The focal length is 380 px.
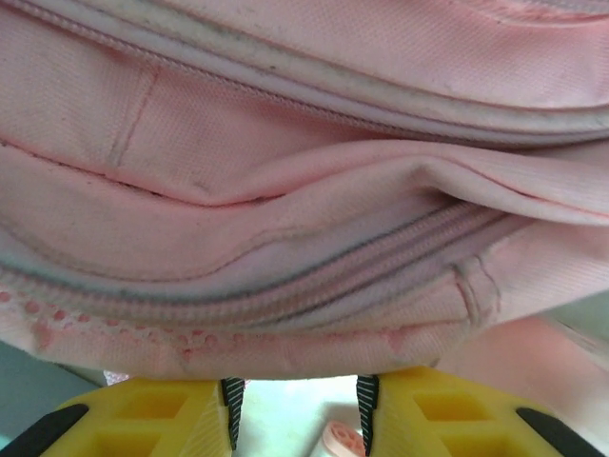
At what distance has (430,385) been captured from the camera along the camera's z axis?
0.238 feet

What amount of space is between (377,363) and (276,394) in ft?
0.237

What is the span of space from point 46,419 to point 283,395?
91 mm

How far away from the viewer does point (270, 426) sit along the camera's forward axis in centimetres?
14.1

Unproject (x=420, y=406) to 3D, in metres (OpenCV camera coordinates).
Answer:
(0.024, 0.034, 0.073)

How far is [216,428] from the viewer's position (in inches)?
2.69

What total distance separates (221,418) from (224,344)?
1.5cm

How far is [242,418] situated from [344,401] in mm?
39

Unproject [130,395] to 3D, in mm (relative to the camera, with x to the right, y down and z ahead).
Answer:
(-31, 30, 68)

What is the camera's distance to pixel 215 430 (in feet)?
0.222

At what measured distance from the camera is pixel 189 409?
6.4 cm

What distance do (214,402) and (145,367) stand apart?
0.068 ft

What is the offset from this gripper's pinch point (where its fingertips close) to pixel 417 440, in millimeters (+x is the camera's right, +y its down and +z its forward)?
(17, -3, -38)

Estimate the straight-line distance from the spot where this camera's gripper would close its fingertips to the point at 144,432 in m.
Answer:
0.043

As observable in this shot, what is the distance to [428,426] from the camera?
59 millimetres

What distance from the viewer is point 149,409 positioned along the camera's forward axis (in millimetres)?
70

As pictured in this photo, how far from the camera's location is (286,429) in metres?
0.142

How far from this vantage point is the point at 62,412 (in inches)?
2.44

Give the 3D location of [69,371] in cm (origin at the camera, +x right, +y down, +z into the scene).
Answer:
(-7.9, 4.9, 12.8)

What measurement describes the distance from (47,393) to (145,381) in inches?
3.39
